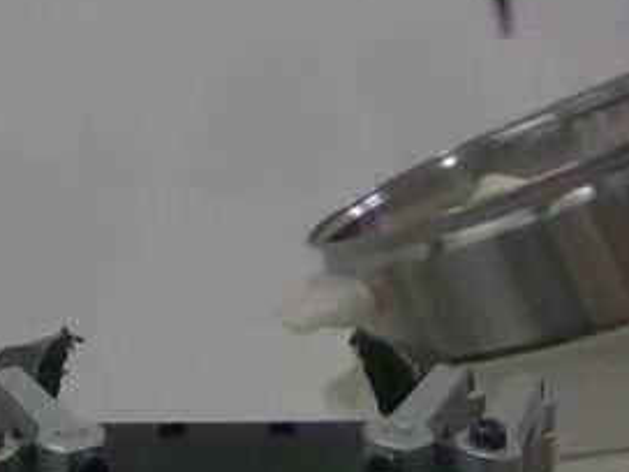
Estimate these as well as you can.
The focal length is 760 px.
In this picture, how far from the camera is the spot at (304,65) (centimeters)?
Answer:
Around 76.1 cm.
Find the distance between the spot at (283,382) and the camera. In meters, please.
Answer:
0.757 m, roughly.
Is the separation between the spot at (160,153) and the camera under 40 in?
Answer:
yes
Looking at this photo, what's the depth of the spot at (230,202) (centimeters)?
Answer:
That's 73.6 cm.
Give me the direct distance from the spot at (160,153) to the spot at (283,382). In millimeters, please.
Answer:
Around 251 mm.
